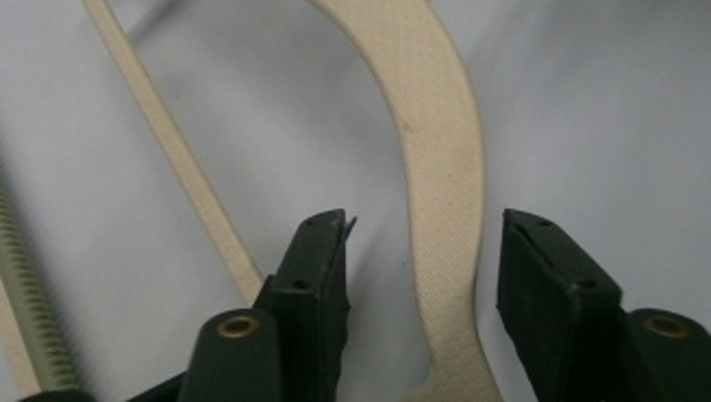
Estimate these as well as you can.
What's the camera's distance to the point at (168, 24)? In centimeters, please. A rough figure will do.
16 cm

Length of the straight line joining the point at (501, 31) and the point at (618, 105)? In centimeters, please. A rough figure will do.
4 cm

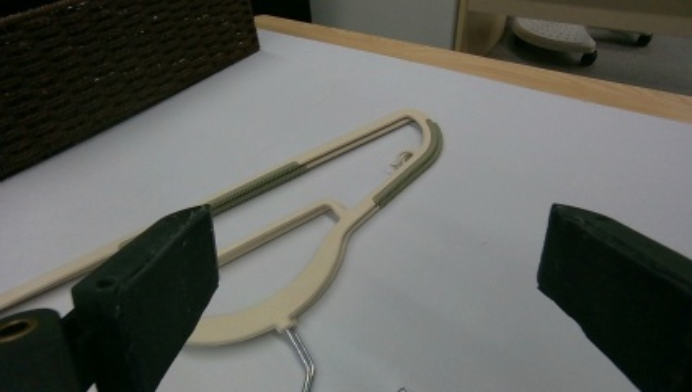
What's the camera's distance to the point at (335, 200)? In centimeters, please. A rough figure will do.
29 cm

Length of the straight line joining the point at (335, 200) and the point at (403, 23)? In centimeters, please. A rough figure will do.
143 cm

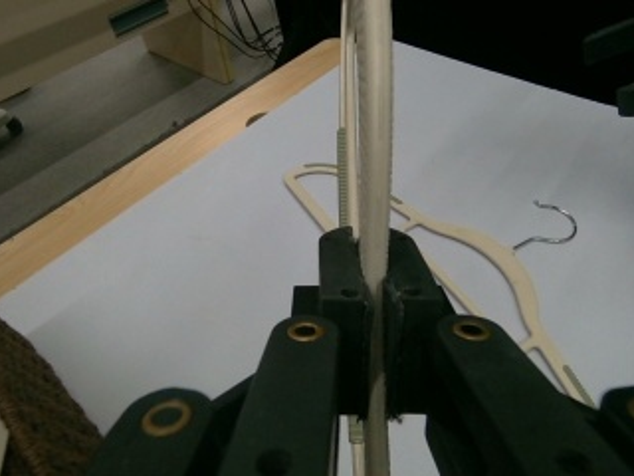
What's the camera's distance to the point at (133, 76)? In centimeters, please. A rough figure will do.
187 cm

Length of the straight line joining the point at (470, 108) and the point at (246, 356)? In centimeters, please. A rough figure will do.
40 cm

